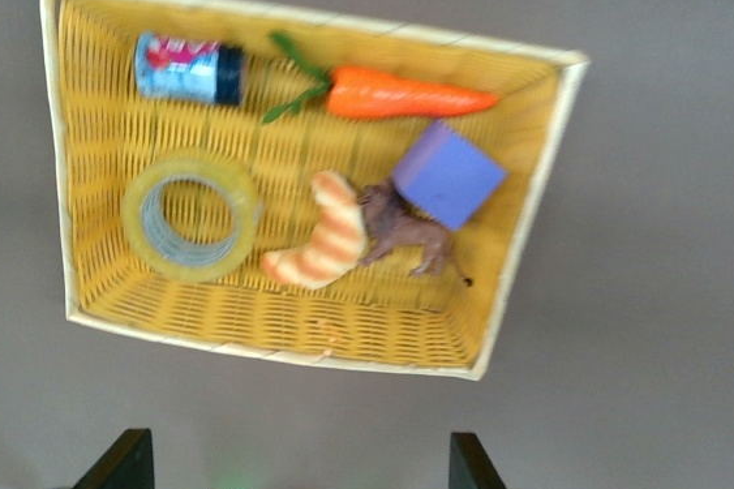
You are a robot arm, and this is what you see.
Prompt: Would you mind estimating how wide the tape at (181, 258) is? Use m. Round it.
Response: I'd estimate 0.11 metres.

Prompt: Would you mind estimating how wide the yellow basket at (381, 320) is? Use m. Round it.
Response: I'd estimate 0.38 metres.

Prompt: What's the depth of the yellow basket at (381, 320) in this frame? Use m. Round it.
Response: I'd say 0.50 metres.

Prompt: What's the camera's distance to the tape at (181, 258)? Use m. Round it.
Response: Close to 0.45 metres.

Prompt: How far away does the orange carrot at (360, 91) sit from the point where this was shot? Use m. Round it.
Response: It's 0.40 metres away.

